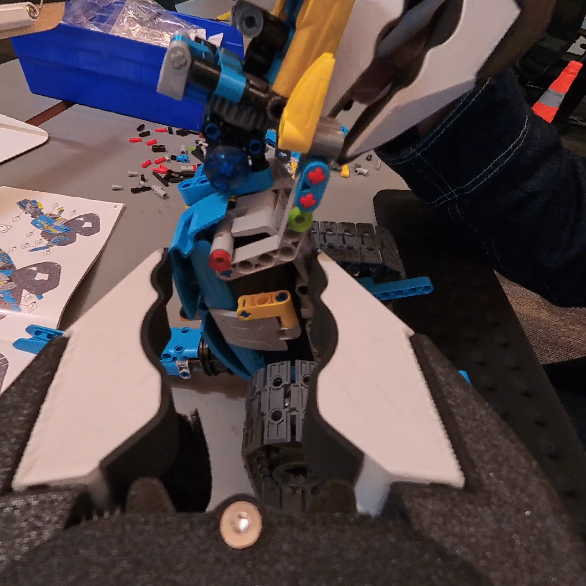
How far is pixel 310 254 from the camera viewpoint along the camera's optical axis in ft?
0.467

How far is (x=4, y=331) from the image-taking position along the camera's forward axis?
0.747ft

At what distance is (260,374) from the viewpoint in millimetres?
173

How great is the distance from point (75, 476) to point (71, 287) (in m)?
0.247

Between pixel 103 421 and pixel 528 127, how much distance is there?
1.107 feet

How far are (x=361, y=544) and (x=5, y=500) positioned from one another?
0.054 meters

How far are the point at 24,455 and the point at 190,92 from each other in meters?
0.103

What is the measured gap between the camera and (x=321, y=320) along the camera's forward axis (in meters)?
0.108

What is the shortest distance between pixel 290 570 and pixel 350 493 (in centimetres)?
1.6

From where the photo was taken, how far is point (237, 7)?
9.8cm

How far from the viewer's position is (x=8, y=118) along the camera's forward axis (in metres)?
0.422

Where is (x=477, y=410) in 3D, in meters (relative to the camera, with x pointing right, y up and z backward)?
(0.035, -0.023, -0.079)

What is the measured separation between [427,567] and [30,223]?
15.06 inches

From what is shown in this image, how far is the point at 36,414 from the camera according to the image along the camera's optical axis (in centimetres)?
6.5

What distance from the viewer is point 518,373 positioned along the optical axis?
0.296 meters

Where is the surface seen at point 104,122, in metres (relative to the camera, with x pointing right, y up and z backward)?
(-0.269, 0.241, -0.479)

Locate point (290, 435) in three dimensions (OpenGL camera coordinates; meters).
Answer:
(-0.003, -0.058, -0.152)

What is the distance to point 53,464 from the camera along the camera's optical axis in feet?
0.191
